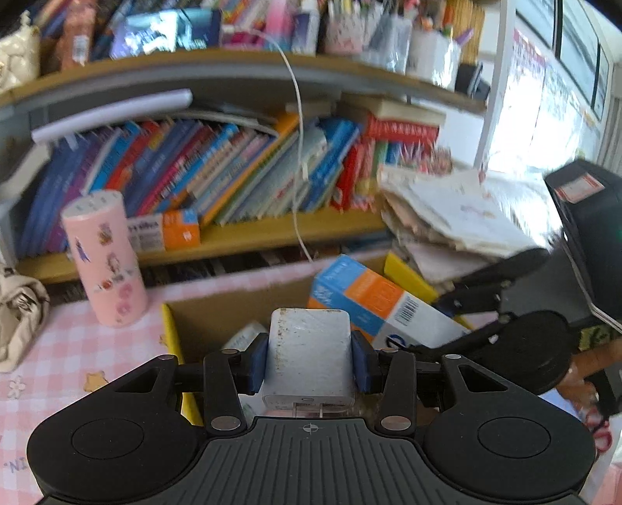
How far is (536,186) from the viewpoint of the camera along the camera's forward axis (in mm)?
1194

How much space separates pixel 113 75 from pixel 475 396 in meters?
0.50

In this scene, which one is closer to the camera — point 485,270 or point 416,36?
point 485,270

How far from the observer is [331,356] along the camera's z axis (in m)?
0.13

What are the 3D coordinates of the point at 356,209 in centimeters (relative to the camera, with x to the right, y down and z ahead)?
(9.5, -12.4, 60.7)

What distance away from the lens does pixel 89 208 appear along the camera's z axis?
0.25 metres

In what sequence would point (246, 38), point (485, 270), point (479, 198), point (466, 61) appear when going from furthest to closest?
1. point (479, 198)
2. point (466, 61)
3. point (246, 38)
4. point (485, 270)

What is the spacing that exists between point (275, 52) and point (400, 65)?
0.20 meters

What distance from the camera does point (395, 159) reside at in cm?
56.6

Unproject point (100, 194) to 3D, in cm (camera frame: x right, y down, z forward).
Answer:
(-26.2, -9.1, 28.1)

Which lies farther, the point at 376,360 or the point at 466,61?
the point at 466,61

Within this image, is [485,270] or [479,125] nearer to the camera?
[485,270]

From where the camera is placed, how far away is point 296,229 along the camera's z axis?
505mm

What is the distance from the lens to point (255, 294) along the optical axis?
25.4cm

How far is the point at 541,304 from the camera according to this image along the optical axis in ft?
0.40

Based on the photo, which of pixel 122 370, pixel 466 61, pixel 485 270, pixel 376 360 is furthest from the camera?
pixel 466 61

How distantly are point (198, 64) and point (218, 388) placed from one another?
1.411ft

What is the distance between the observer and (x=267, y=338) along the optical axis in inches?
5.33

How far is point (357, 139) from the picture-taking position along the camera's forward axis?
0.52 metres

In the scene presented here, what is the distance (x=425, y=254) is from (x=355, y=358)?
14.42 inches

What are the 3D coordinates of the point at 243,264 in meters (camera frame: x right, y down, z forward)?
(-0.123, -0.007, 0.512)

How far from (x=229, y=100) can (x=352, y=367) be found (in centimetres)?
53.0

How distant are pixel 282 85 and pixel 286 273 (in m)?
0.37
